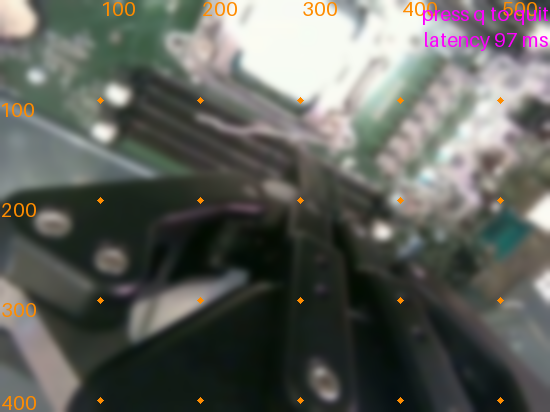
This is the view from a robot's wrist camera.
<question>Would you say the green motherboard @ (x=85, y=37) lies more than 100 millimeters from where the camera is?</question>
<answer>Yep</answer>
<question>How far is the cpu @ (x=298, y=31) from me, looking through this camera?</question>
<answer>181 millimeters</answer>
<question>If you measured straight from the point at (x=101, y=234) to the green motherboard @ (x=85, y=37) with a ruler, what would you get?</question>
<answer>155 millimeters</answer>
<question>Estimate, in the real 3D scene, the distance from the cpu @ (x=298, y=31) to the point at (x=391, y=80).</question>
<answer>53 millimeters</answer>
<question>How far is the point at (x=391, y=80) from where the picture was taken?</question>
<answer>200 millimeters</answer>
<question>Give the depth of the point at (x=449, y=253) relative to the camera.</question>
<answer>253 millimeters</answer>
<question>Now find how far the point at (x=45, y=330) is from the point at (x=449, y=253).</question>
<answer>237 millimeters</answer>
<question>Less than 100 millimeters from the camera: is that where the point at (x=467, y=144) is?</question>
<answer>Nope</answer>
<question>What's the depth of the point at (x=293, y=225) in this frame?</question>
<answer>107 millimeters</answer>
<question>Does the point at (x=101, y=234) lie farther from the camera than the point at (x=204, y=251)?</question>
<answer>Nope</answer>
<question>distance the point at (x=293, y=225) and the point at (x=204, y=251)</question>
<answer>24 millimeters</answer>
